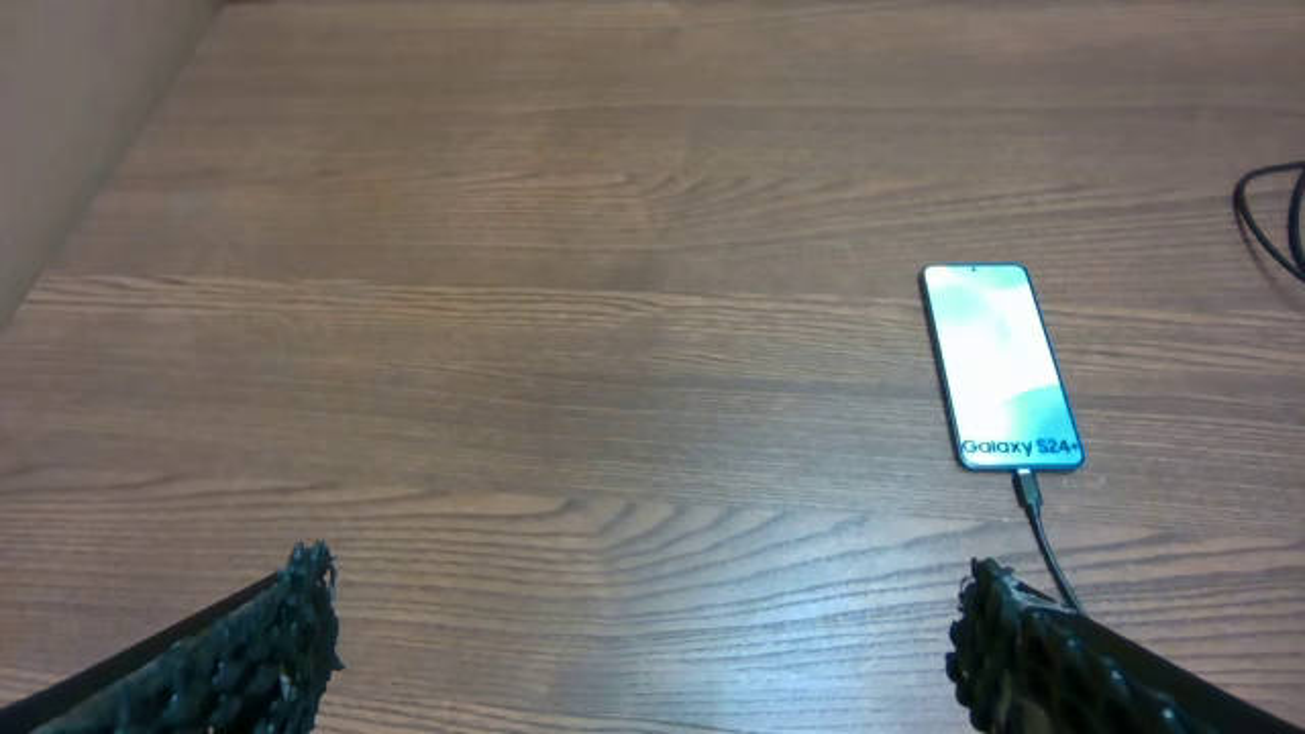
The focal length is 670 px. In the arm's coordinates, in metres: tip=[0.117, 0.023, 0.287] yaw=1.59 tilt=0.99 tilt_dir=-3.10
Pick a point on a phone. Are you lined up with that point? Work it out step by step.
Phone: pixel (1004, 390)
Spot straight below the gripper: (664, 715)
Error right in the image ~ 0.223 m
Error up in the image ~ 0.190 m
Image right, in the arm's axes = (cos(yaw), sin(yaw)) = (cos(1.59), sin(1.59)) = (-0.019, 1.000)
Image up, in the arm's axes = (-sin(yaw), cos(yaw)) = (-1.000, -0.019)
Move = error right * image right + error up * image up = 0.223 * (-0.019, 1.000) + 0.190 * (-1.000, -0.019) = (-0.194, 0.219) m
Target = tip + move = (0.117, 0.023) + (-0.194, 0.219) = (-0.077, 0.242) m
Distance to move = sqrt((-0.194)**2 + 0.219**2) = 0.293 m
Lined up (within 0.02 m)? 0.293 >= 0.02, so no
